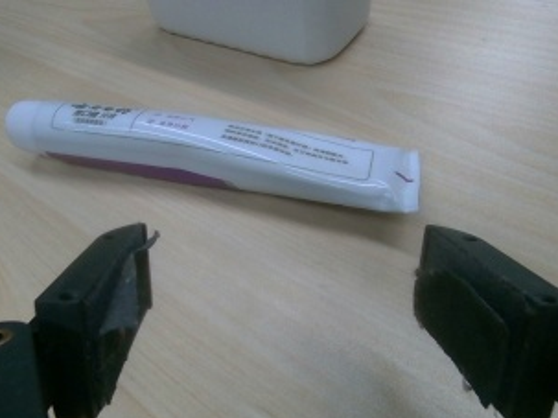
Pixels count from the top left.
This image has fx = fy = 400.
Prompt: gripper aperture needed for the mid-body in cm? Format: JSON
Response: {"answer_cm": 2.4}

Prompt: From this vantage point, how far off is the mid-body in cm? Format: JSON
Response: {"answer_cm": 16.7}

